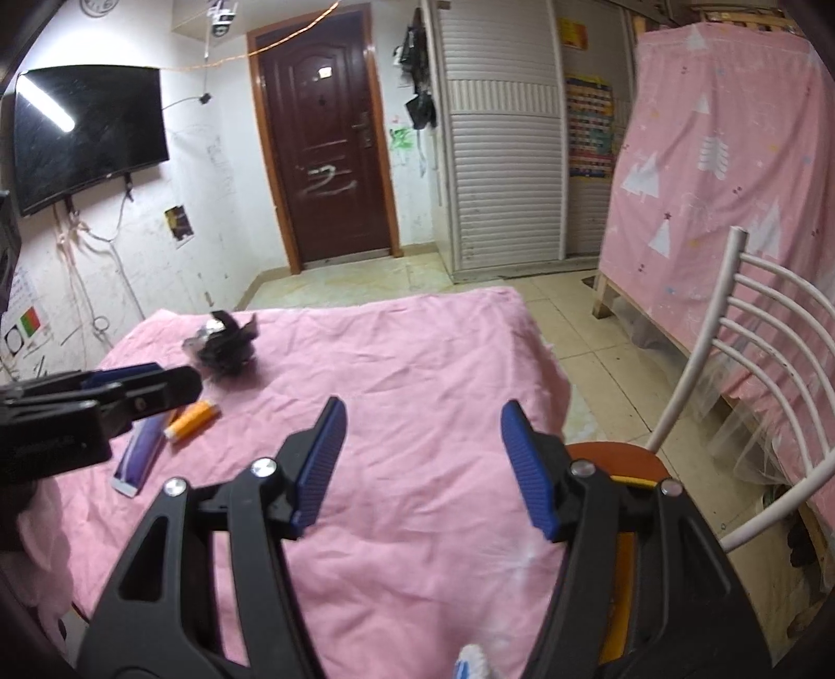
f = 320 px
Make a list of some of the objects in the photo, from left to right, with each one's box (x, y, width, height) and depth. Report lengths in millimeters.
- dark red door: [259, 13, 131, 250], 1867 mm
- black bag: [405, 90, 32, 40], 1391 mm
- white louvered wardrobe: [422, 0, 175, 282], 1546 mm

